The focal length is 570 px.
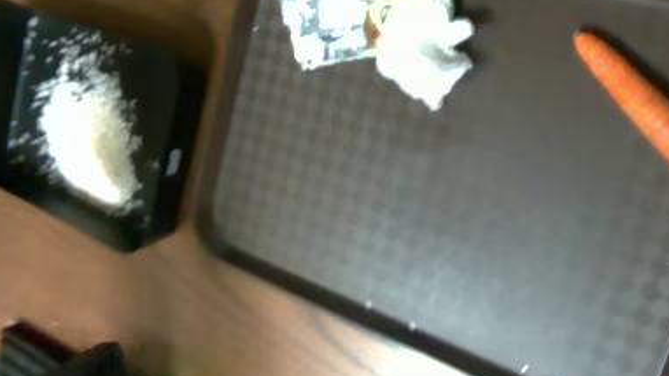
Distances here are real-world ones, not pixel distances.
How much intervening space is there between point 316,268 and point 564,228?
0.206m

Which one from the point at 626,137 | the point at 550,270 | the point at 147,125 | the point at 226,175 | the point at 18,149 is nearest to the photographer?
the point at 626,137

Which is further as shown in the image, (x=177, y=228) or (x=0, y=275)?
(x=0, y=275)

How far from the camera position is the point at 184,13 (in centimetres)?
53.8

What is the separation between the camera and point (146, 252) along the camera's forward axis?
57.9 centimetres

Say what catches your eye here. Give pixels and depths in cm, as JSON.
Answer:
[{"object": "carrot", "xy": [657, 137], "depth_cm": 33.2}]

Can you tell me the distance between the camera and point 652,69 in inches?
13.66

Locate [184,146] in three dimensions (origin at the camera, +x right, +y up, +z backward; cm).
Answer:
(-13.3, 3.8, -53.0)

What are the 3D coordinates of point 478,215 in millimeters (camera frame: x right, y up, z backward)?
(107, -21, -411)

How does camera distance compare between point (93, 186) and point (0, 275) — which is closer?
point (93, 186)

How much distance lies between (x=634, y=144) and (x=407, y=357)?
0.767 ft

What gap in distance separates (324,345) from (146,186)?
234 millimetres

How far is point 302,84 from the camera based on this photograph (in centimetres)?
47.8

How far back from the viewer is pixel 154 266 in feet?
1.883

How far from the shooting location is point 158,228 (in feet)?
1.773

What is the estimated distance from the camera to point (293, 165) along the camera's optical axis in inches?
19.17

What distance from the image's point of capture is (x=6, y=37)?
2.058 feet

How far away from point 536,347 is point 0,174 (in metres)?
0.591
